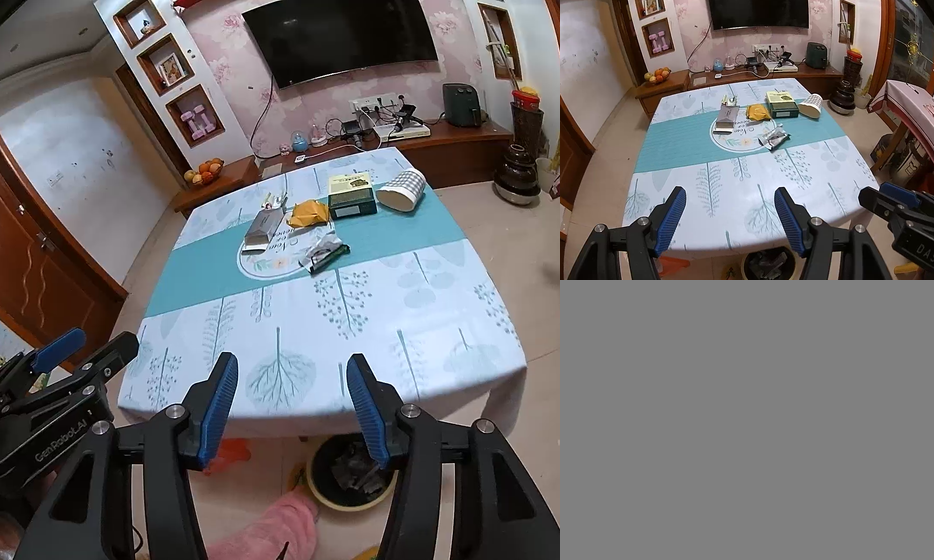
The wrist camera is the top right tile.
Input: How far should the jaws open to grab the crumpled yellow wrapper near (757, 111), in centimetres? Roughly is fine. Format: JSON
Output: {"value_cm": 7}
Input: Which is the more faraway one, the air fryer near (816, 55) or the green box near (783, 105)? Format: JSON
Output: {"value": "air fryer"}
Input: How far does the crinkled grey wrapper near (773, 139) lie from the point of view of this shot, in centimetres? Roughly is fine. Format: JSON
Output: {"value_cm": 45}
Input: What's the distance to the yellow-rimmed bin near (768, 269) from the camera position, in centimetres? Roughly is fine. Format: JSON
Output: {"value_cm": 64}
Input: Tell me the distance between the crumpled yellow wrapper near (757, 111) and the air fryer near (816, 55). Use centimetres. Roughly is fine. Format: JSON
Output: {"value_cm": 170}
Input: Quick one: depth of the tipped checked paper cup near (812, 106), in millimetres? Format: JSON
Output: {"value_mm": 487}
